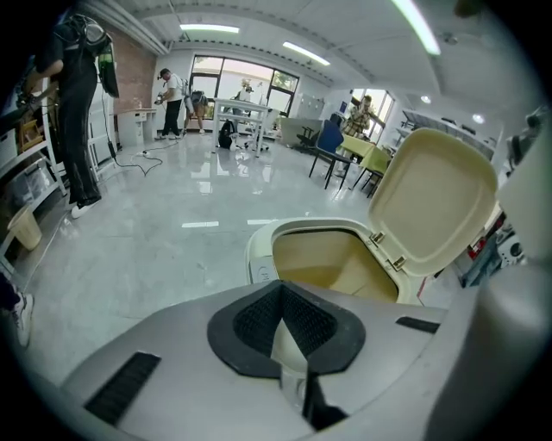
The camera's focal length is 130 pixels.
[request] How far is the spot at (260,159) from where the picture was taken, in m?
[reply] 1.91m
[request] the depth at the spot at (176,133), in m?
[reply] 2.19m
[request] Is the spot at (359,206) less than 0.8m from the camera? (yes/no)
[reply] no
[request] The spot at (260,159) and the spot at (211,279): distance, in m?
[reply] 1.86m
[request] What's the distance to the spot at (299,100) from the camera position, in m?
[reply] 3.33m
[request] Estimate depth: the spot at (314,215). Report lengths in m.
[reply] 1.05m
